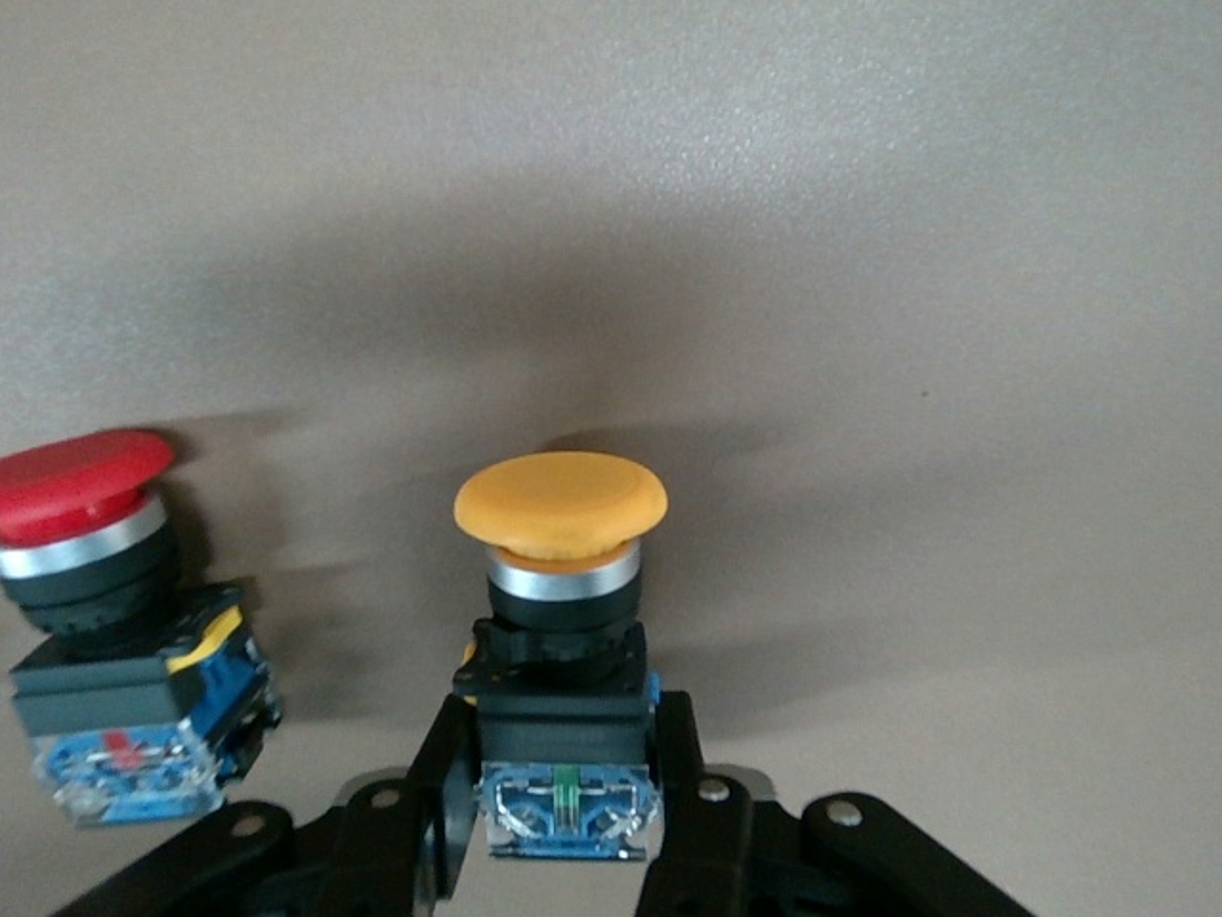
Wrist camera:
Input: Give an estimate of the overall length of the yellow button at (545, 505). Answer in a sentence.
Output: It's about 4 cm long.
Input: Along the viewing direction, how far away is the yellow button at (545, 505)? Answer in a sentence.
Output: Its depth is about 13 cm.
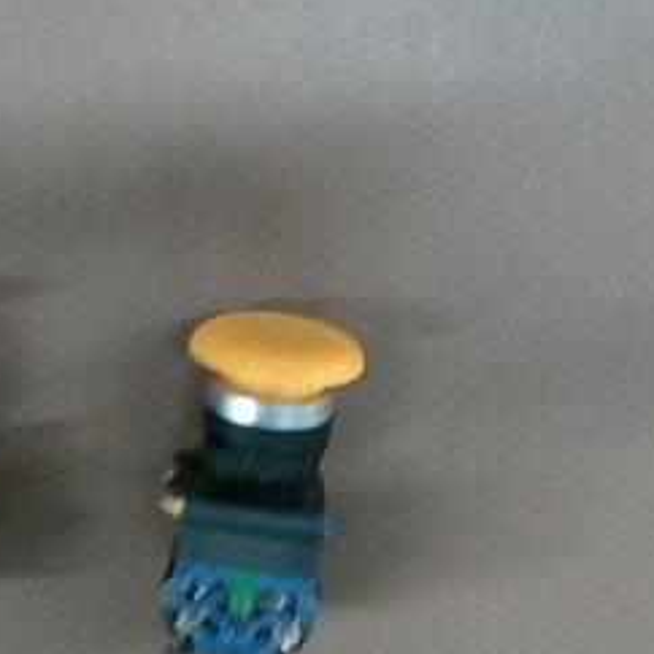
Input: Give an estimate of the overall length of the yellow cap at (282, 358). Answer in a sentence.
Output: It's about 4 cm long.
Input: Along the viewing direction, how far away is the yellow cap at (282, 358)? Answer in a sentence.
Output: Its depth is about 23 cm.
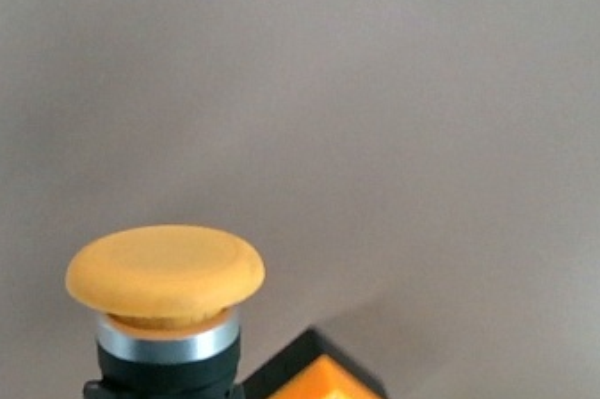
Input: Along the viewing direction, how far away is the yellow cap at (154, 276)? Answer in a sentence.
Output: Its depth is about 13 cm.
